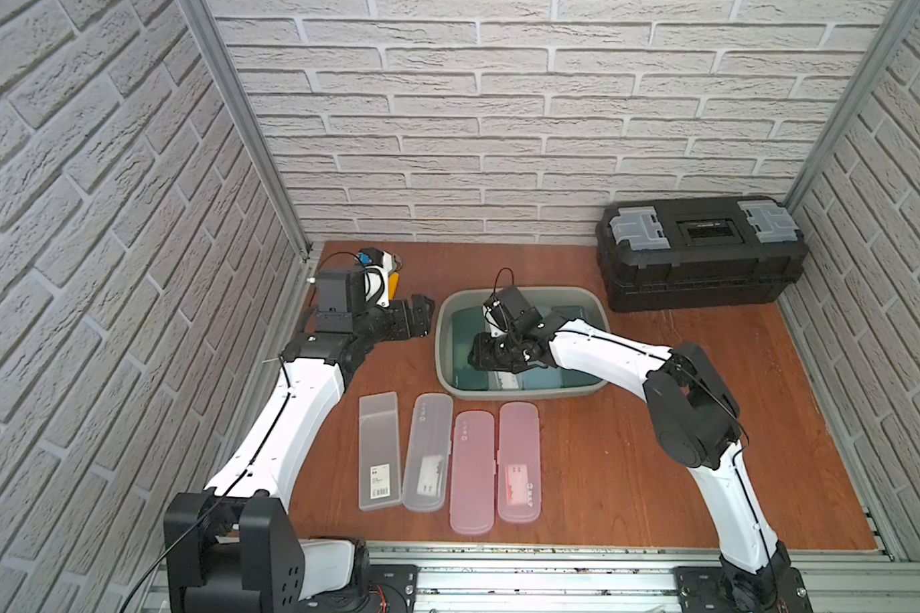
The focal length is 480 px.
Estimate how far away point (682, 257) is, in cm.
98.3
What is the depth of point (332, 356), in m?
0.572
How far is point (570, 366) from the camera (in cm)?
70.4
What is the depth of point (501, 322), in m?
0.779
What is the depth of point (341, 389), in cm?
57.8
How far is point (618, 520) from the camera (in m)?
0.831
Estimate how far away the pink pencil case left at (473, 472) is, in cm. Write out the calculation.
Actual size ≈ 22.0 cm
Edges: (473, 409), (473, 535)
Size in the image = 535 − 409 = 126 px
Distance from the camera = focal length × actual size / size in the image = 480 × 22.0 / 126 = 83.8 cm
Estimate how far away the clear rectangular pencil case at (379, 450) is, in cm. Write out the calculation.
Actual size ≈ 20.9 cm
Edges: (379, 393), (379, 508)
Size in the image = 508 − 393 = 115 px
Distance from the camera = focal length × actual size / size in the image = 480 × 20.9 / 115 = 87.2 cm
